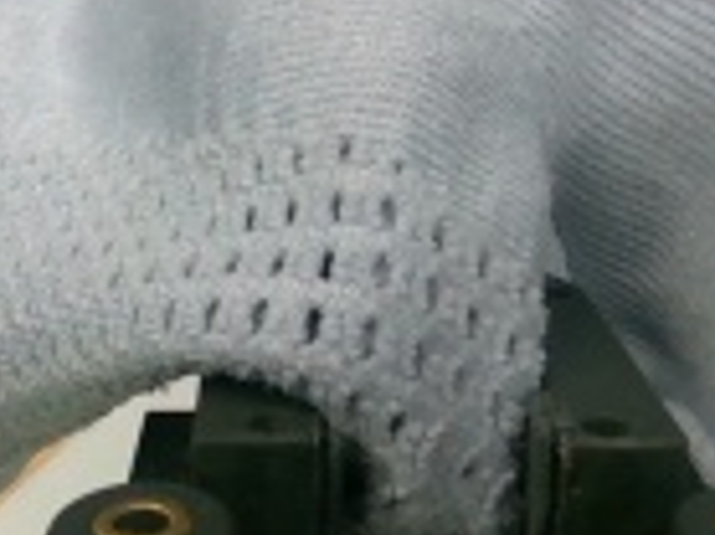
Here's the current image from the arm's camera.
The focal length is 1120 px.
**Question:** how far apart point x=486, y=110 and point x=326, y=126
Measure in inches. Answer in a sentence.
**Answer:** The segment joining point x=486, y=110 and point x=326, y=126 has a length of 0.6 in.

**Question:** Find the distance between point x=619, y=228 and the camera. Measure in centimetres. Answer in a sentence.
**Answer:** Relative to the camera, point x=619, y=228 sits at a depth of 11.8 cm.

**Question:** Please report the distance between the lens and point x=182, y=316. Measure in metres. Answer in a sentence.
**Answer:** Relative to the camera, point x=182, y=316 sits at a depth of 0.086 m.

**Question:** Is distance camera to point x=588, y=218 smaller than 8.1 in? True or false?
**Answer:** True.

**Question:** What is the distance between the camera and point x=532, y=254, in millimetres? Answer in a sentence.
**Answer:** Measured from the camera, point x=532, y=254 is 96 mm away.

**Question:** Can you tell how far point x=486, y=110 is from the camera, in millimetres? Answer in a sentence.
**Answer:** Measured from the camera, point x=486, y=110 is 98 mm away.

